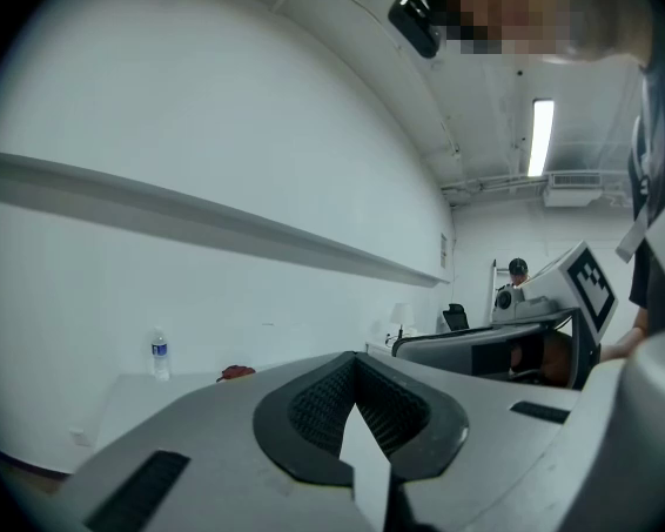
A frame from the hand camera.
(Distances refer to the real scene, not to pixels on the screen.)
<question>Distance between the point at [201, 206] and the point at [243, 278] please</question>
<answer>~33.3 cm.</answer>
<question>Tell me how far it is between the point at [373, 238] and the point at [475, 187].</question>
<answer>~260.4 cm.</answer>
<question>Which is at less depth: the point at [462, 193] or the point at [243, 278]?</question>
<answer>The point at [243, 278].</answer>
